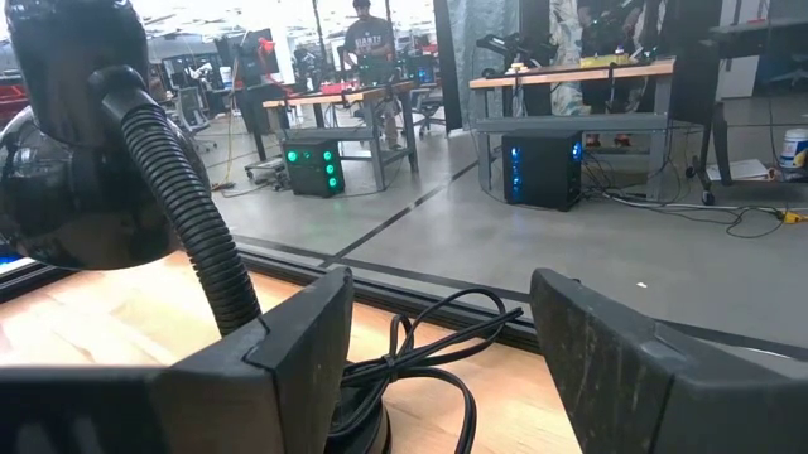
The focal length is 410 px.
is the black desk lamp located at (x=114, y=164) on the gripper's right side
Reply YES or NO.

NO

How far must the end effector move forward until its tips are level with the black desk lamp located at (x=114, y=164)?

approx. 13cm

